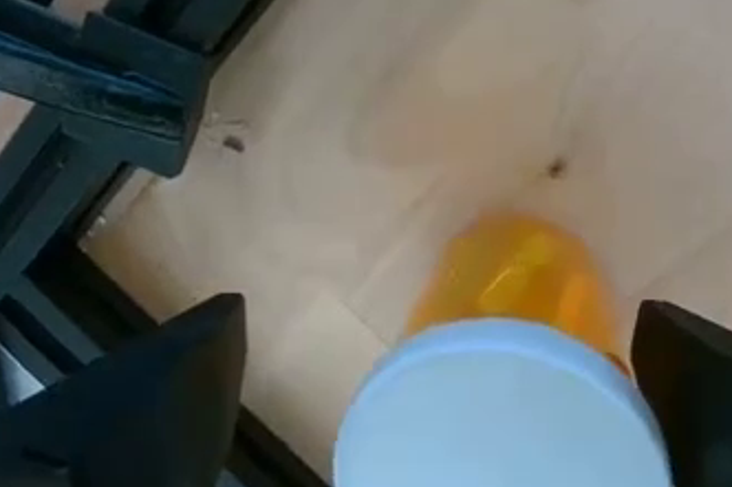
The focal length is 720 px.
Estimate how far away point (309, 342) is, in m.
0.171
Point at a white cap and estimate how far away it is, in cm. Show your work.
Position in the image: (501, 477)
Endpoints: (334, 459), (664, 459)
Apparent span = 664 - 334 = 330 px
True span ≈ 4.5 cm
Depth = focal length × true span / apparent span = 720 × 4.5 / 330 = 9.8 cm
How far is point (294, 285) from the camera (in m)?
0.168
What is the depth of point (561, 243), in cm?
15.1
